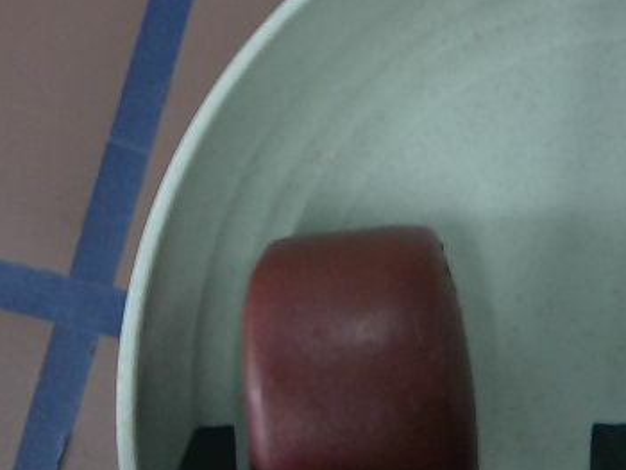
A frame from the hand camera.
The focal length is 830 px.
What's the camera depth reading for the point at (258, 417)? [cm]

13.5 cm

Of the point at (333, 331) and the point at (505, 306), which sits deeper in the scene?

The point at (505, 306)

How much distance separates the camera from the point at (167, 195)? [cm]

15.1 cm

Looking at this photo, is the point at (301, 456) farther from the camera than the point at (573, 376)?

No

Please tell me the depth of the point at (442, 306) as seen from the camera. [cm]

13.7 cm

